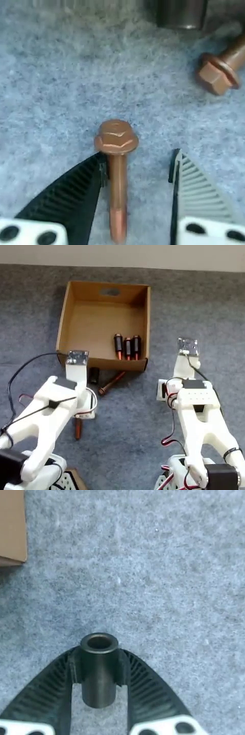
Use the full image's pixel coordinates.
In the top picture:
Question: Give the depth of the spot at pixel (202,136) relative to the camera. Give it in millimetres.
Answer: The spot at pixel (202,136) sits 111 millimeters from the camera.

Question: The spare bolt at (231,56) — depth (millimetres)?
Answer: The z-distance from the camera to the spare bolt at (231,56) is 89 millimeters.

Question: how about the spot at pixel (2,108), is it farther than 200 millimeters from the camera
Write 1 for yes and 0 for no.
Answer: 0

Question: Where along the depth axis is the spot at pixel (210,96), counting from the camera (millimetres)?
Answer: The depth at the spot at pixel (210,96) is 103 millimeters.

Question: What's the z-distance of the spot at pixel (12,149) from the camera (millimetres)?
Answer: The camera's distance to the spot at pixel (12,149) comes out to 112 millimeters.

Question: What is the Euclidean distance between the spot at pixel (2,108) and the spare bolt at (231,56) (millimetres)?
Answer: From the spot at pixel (2,108) to the spare bolt at (231,56) it is 98 millimeters.

